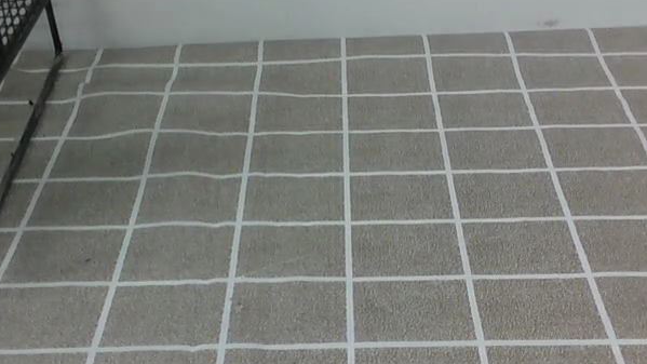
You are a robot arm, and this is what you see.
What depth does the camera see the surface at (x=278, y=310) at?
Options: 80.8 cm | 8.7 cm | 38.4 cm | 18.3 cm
38.4 cm

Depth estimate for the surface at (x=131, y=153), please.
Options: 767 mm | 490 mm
490 mm

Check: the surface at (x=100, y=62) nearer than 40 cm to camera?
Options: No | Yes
No

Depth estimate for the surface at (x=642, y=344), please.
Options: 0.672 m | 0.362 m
0.362 m

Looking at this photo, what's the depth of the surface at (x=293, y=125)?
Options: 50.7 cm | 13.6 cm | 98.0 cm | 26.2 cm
50.7 cm

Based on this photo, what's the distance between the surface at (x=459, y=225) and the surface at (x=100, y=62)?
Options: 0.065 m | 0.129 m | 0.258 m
0.258 m

